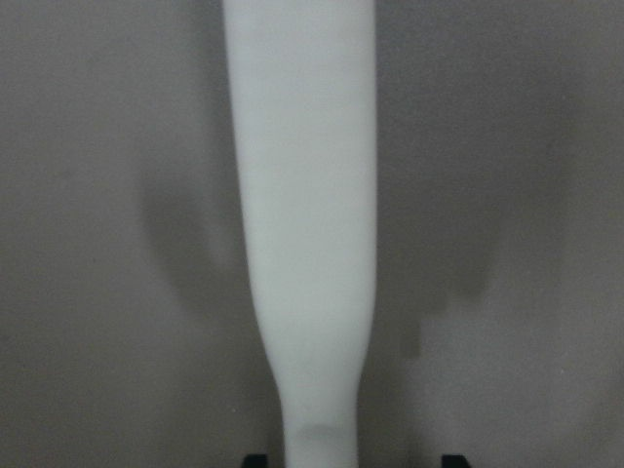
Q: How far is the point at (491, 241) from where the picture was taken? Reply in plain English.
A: The z-distance from the camera to the point at (491, 241) is 7 in.
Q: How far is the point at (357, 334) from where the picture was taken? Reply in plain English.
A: The z-distance from the camera to the point at (357, 334) is 7 in.
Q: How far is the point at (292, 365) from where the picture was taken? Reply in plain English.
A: The z-distance from the camera to the point at (292, 365) is 7 in.
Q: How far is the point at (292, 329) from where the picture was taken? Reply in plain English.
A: The z-distance from the camera to the point at (292, 329) is 7 in.
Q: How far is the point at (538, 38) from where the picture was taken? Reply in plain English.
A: The z-distance from the camera to the point at (538, 38) is 7 in.
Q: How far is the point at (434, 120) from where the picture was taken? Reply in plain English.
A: The z-distance from the camera to the point at (434, 120) is 7 in.
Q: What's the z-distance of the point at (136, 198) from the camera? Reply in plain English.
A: The camera sees the point at (136, 198) at a depth of 7 in.
